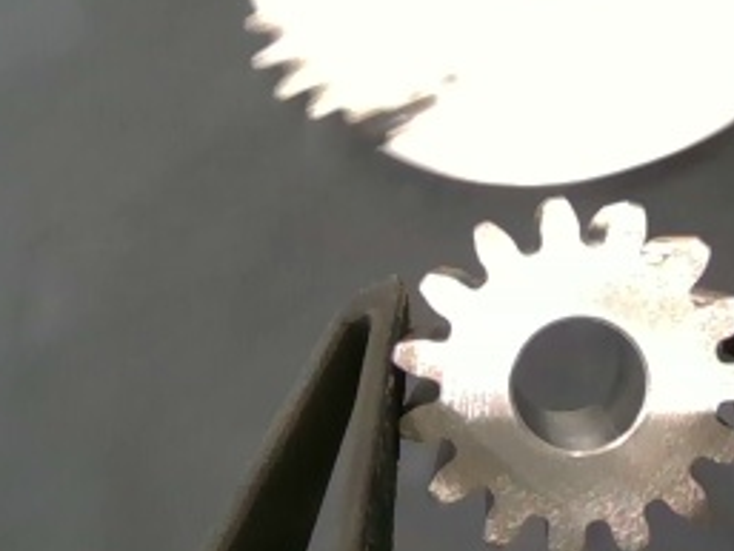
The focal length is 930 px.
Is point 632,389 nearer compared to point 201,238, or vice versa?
point 632,389

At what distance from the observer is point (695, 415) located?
10.1 centimetres

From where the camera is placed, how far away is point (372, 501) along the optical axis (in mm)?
87

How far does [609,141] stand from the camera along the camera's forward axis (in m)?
0.215

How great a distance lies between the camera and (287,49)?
19.8 cm

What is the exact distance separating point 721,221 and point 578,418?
0.125 m

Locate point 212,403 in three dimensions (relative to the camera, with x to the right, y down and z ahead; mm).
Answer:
(-37, 32, 236)

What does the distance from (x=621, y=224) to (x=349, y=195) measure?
0.134m

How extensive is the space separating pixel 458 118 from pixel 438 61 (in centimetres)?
2.8

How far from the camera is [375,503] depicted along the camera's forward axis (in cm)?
8.8

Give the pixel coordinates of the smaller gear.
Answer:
(578, 412)

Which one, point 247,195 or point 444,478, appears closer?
point 444,478

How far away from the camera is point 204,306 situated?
0.238m

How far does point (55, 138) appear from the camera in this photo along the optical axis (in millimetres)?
245

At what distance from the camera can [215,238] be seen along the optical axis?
0.780ft

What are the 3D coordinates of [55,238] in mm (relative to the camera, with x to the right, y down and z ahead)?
(-76, -9, 244)

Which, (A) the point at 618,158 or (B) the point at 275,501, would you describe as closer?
(B) the point at 275,501

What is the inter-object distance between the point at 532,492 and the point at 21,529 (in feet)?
0.584
